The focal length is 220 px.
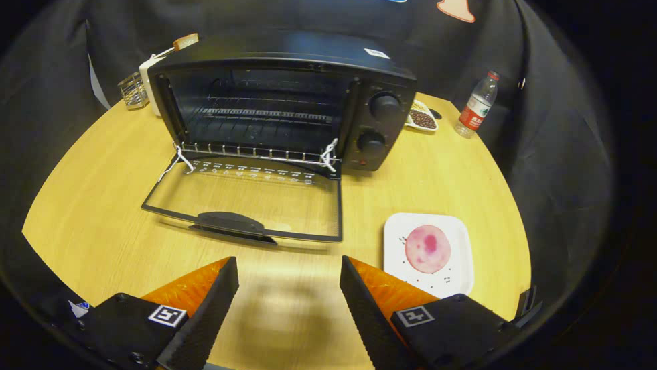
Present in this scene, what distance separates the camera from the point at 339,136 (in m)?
0.281

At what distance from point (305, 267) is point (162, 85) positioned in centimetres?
31.8

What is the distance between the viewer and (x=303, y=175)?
32.5 centimetres

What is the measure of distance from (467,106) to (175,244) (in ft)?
2.231

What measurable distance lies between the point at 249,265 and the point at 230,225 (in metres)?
0.060

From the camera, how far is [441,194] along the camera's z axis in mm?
342

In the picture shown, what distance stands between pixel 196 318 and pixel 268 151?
0.259 m

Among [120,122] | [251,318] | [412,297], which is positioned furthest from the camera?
[120,122]

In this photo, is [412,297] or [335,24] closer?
[412,297]

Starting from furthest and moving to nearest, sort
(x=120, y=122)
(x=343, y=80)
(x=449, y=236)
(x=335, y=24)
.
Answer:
1. (x=335, y=24)
2. (x=120, y=122)
3. (x=449, y=236)
4. (x=343, y=80)

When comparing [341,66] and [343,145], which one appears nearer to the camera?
[341,66]

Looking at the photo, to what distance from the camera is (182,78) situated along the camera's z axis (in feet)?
0.714

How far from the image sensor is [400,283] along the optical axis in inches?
4.21

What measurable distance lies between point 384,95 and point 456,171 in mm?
280

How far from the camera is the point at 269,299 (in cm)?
19.9

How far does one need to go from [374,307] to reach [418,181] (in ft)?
1.021

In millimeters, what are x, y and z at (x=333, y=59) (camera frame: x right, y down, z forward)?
(12, -156, 199)

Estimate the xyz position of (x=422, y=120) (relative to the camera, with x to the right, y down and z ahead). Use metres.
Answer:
(0.238, -0.176, 0.476)

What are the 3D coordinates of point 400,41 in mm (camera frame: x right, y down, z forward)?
(253, -504, 501)

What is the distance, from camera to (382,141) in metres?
0.272

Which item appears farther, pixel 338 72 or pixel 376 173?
pixel 376 173

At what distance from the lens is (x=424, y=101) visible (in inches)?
23.52

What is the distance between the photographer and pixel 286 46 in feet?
0.715
